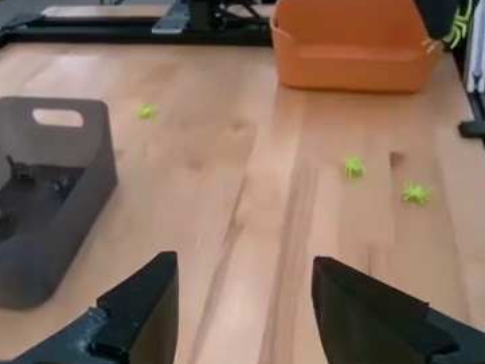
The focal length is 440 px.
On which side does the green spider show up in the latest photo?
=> right
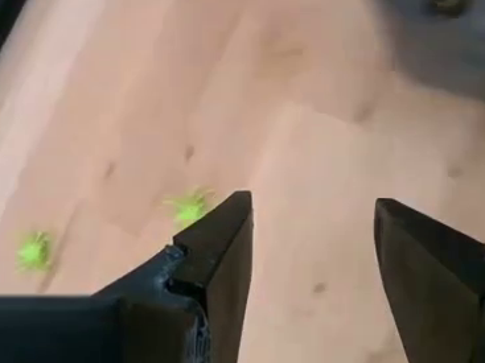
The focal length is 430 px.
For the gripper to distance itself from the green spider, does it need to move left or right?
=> right
